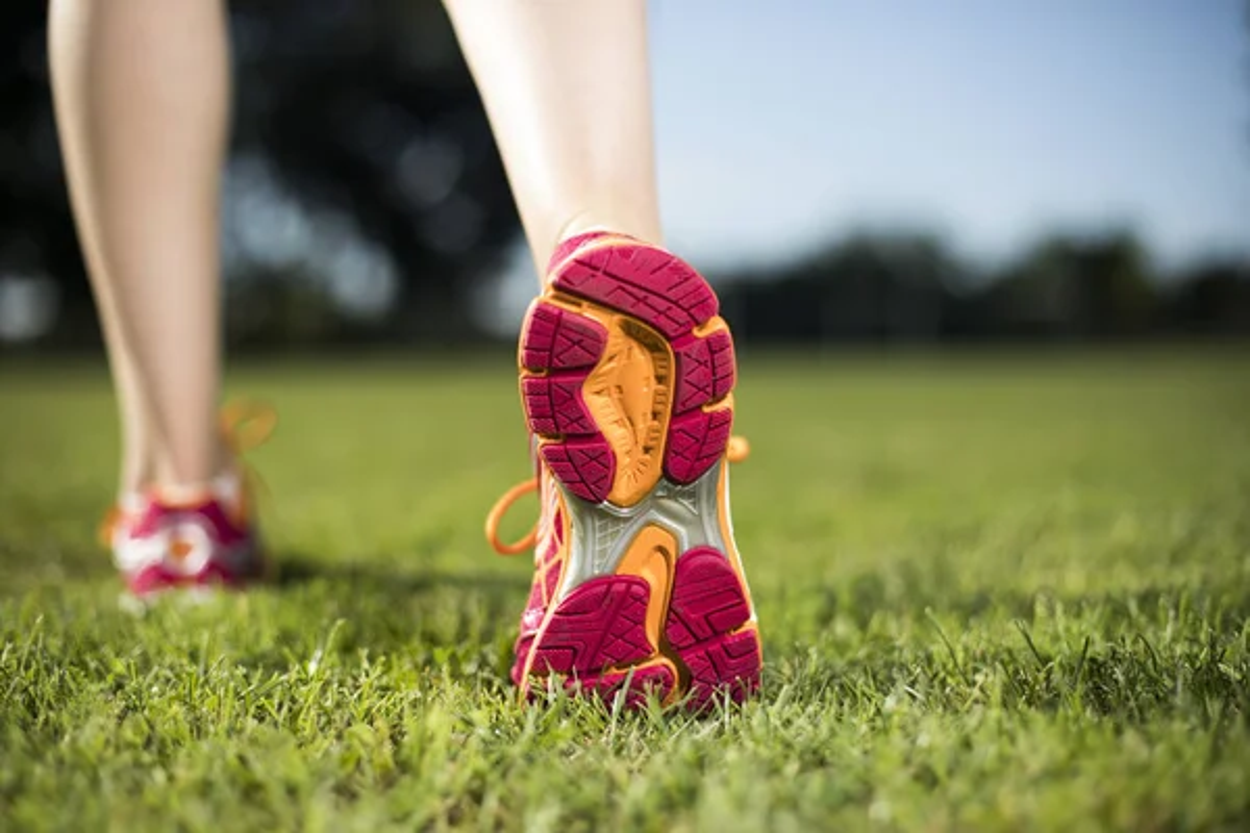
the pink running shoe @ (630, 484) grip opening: 0.091 metres
